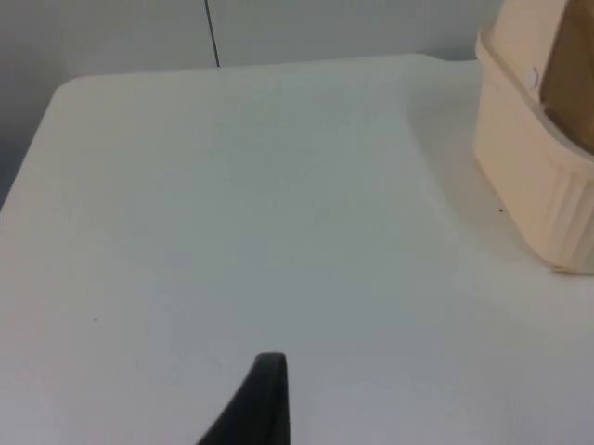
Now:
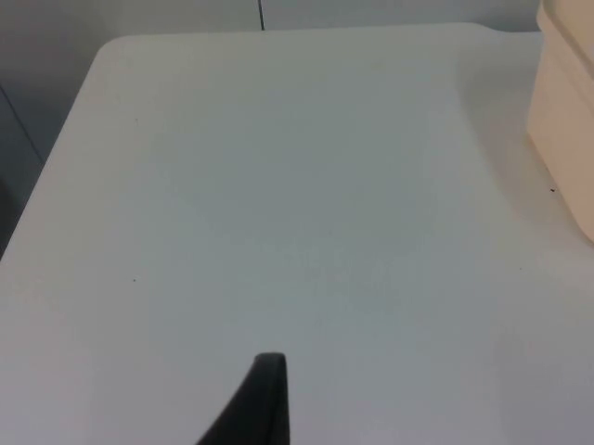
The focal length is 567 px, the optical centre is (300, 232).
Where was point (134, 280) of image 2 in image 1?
[96, 318]
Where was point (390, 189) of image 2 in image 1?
[347, 216]
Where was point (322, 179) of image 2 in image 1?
[281, 209]
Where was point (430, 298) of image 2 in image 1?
[389, 320]
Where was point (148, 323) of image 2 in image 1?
[111, 361]
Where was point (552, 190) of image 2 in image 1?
[501, 210]
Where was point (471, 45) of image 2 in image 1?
[418, 75]
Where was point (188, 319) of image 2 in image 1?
[153, 355]
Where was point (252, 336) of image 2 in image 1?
[217, 369]
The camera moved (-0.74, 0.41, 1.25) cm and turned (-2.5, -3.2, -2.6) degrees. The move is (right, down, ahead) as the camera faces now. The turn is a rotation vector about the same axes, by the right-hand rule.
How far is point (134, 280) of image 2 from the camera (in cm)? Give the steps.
Same point in image 1: (96, 318)
Lens distortion: small
Without the rotation = (96, 318) rotated by (2.5, 3.2, 2.6) degrees = (129, 283)
Disparity in x = 129 - 134 = -5 px, too small to triangulate
Depth: about 48.9 cm
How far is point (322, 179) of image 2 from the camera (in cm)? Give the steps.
Same point in image 1: (281, 209)
Lens distortion: small
Without the rotation = (281, 209) rotated by (2.5, 3.2, 2.6) degrees = (314, 184)
Disparity in x = 314 - 322 = -8 px, too small to triangulate
Depth: about 56.1 cm
